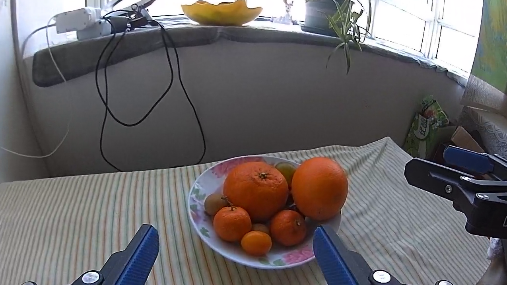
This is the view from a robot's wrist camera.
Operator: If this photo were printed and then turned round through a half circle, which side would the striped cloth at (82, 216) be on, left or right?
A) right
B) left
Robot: A)
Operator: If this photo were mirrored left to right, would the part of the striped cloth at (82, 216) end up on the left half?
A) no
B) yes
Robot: A)
